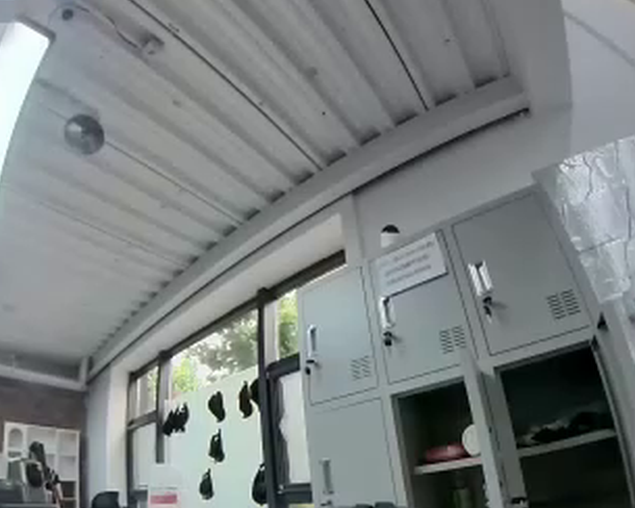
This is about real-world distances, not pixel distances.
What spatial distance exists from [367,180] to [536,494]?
1.79 meters

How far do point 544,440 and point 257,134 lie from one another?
197.0cm

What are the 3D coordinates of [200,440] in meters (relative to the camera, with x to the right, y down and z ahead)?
(-1.099, 1.555, 2.415)

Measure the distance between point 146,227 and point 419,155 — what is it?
1960 millimetres

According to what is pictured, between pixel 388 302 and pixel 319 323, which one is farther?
pixel 319 323

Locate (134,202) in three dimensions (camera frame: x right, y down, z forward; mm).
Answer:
(-1254, -395, 2159)

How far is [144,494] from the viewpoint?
2703mm

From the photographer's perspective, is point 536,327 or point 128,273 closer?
point 536,327

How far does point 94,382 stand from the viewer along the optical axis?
13.056 ft

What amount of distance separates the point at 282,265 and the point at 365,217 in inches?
31.38

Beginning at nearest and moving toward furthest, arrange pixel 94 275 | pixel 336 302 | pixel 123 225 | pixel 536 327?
pixel 536 327, pixel 336 302, pixel 123 225, pixel 94 275

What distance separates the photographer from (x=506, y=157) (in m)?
1.43

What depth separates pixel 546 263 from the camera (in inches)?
26.75

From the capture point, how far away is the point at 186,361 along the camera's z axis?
309.7 centimetres

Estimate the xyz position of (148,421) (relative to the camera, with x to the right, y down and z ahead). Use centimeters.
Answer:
(-199.8, 174.6, 310.0)

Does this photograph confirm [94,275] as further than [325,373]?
Yes

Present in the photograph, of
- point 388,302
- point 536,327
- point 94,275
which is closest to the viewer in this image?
point 536,327

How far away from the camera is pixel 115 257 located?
2.56 metres

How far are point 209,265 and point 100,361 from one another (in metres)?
2.71

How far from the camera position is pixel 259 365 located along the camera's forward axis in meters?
2.27

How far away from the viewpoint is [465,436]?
0.70 metres

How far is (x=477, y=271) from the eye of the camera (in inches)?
31.20

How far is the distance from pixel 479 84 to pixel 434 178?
62.4 cm
